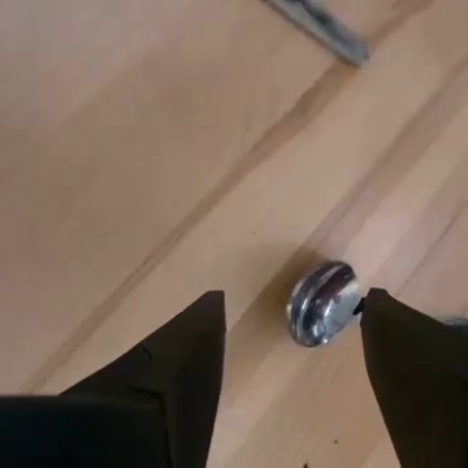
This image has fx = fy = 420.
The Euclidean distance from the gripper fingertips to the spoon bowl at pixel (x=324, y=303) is seven centimetres.
